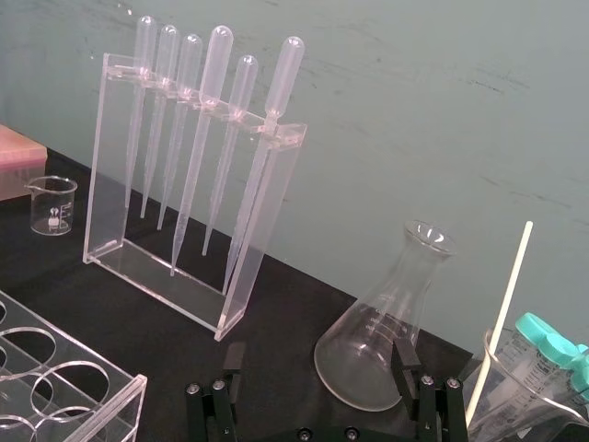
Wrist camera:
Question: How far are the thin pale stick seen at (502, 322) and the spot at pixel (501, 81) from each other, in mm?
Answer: 413

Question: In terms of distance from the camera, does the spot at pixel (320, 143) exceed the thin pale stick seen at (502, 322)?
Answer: Yes

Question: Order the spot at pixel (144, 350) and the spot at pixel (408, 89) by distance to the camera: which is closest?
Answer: spot at pixel (144, 350)

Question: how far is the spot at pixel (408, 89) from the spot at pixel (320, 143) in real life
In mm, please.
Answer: 172

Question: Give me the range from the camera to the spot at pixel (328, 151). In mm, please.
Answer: 663

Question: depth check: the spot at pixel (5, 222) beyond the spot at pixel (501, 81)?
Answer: No

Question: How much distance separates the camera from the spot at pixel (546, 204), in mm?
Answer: 567

